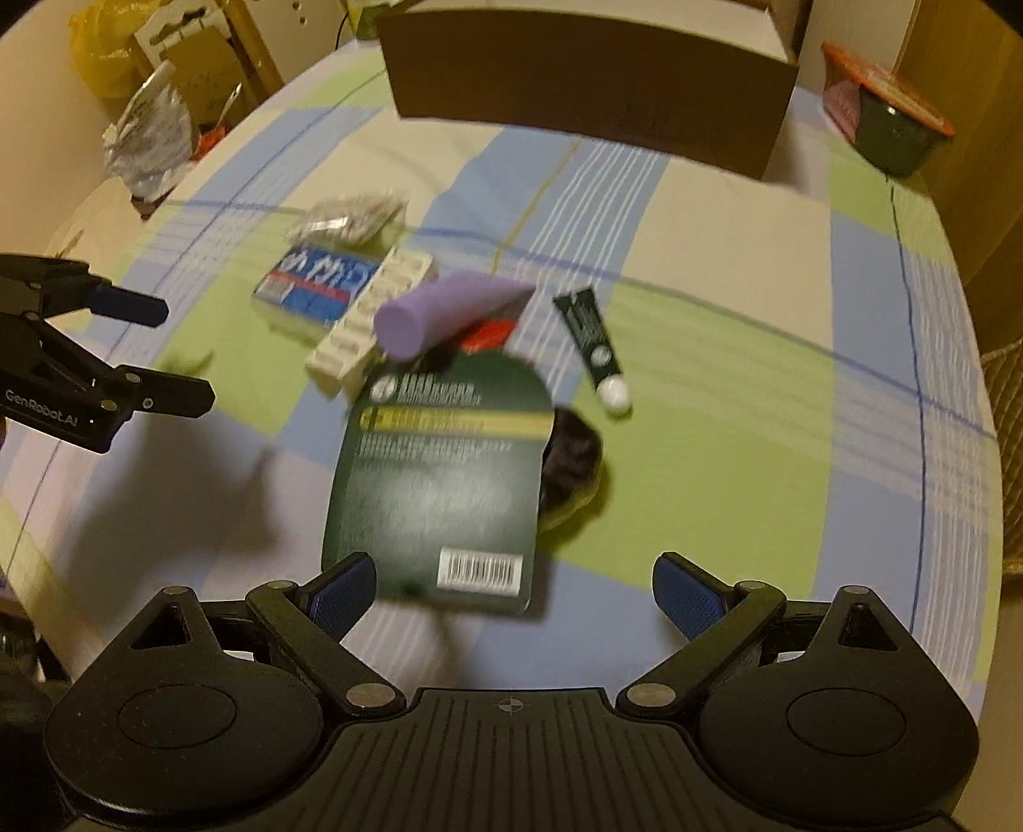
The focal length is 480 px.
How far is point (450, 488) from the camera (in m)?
0.189
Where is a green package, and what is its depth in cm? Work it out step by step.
Position in the image: (442, 473)
Edge pixels: (423, 595), (454, 362)
Apparent size = sqrt((454 - 423)^2 + (595 - 362)^2) = 235 px
Real size ≈ 10.1 cm
Distance from the camera = focal length * real size / apparent size = 480 * 10.1 / 235 = 20.6 cm
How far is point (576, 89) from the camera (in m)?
0.298
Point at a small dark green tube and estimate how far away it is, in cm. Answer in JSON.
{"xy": [591, 336], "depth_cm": 24.3}
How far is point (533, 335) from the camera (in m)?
0.260
